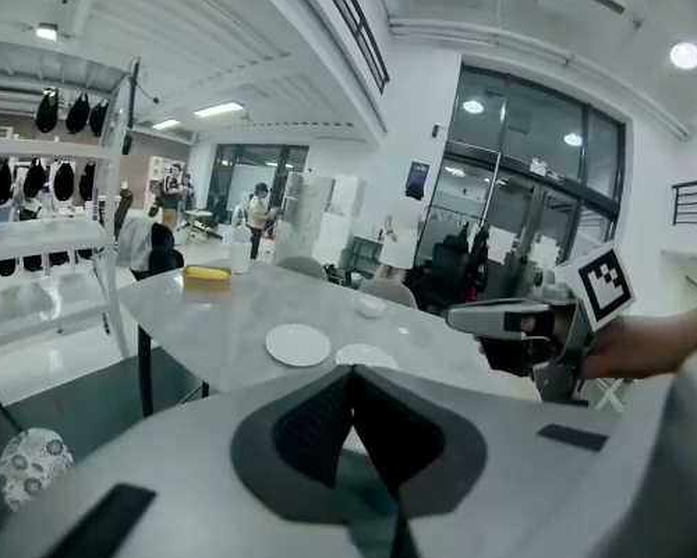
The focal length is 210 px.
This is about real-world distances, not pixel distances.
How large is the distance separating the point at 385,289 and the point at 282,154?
4.43 m

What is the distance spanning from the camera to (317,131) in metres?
3.58

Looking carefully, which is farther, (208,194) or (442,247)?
(208,194)

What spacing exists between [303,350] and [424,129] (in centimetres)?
386.4

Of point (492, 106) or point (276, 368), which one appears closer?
point (276, 368)

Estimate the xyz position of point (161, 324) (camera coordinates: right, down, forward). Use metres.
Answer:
(-0.439, 0.114, 0.396)

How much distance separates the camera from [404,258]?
2737 mm

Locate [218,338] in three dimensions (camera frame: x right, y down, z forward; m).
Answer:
(-0.297, 0.139, 0.431)

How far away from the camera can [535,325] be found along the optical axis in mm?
156

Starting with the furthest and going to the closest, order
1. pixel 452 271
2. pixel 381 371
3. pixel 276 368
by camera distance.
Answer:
pixel 452 271 → pixel 276 368 → pixel 381 371

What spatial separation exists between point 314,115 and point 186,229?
3.83 meters

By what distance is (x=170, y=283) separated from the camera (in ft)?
1.85

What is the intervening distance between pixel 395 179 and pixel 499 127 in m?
2.16

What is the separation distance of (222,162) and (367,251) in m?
4.42

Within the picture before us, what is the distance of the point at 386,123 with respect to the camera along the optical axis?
9.429 feet

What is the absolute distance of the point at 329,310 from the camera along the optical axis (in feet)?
2.36

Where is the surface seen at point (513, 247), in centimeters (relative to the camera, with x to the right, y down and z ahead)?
(277.8, -48.8, 297.8)

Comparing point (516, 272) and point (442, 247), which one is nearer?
point (442, 247)

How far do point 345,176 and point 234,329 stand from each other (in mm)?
3375

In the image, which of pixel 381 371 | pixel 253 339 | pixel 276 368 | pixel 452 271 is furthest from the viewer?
pixel 452 271

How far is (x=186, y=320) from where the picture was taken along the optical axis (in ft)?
1.46

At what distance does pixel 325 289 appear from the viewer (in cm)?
88.9

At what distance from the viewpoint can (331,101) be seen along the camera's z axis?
6.919ft
